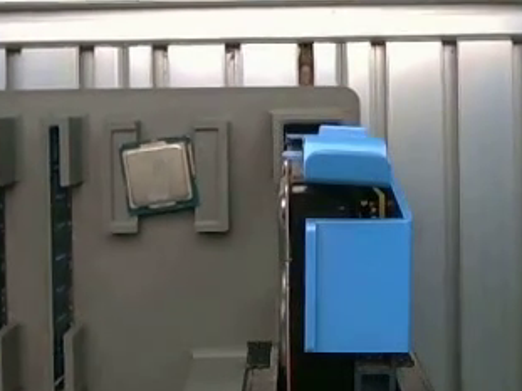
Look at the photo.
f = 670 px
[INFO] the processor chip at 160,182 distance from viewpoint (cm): 34
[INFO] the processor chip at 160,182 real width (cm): 4
